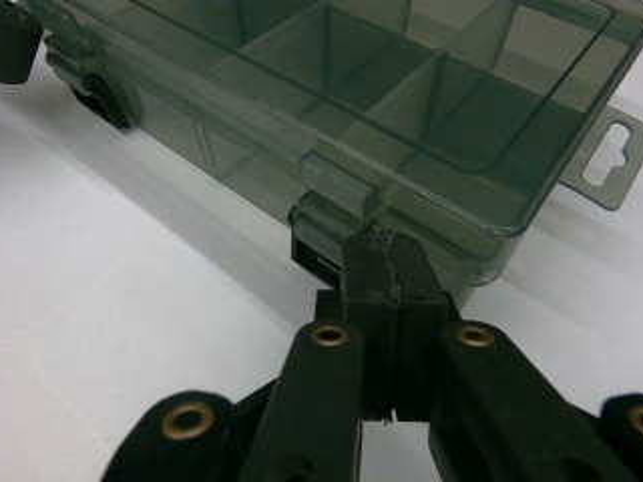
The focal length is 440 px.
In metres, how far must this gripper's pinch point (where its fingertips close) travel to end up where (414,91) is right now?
0.06

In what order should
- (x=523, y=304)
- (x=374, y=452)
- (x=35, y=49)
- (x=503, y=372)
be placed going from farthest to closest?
(x=35, y=49) → (x=523, y=304) → (x=374, y=452) → (x=503, y=372)

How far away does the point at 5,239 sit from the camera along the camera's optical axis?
0.15 meters

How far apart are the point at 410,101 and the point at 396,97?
1.1cm

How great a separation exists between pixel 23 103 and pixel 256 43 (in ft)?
0.38

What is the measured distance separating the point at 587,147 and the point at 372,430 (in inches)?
3.89

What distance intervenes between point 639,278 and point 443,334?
107mm

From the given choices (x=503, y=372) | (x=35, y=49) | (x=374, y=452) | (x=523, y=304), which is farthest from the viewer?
(x=35, y=49)

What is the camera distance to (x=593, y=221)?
0.15 meters

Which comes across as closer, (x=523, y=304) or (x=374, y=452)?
(x=374, y=452)

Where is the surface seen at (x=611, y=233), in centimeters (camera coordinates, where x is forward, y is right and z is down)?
(14.7, 10.2, -0.2)

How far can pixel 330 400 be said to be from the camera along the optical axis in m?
0.06

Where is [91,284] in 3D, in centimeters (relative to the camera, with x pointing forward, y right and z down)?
(13.8, -7.1, 1.3)

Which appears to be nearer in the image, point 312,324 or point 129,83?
point 312,324

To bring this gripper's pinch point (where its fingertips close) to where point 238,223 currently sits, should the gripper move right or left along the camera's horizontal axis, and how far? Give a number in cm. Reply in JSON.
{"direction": "left", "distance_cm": 4.2}

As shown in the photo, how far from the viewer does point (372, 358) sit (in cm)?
7.7

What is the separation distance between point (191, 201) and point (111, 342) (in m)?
0.05

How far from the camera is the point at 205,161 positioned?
0.16m

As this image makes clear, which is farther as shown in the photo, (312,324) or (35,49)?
(35,49)

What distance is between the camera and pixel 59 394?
119 mm

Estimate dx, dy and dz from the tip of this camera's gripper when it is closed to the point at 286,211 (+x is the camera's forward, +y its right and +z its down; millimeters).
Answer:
(29, -25, -16)

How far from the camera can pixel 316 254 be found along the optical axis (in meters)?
0.13

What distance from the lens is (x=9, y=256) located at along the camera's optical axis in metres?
0.14

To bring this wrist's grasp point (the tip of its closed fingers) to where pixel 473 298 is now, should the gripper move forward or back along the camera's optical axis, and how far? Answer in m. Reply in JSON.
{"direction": "forward", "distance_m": 0.022}

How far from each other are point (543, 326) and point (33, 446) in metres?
0.14

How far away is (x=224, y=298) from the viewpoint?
0.14m

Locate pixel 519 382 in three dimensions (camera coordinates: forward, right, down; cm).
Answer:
(5.9, 2.7, 2.0)
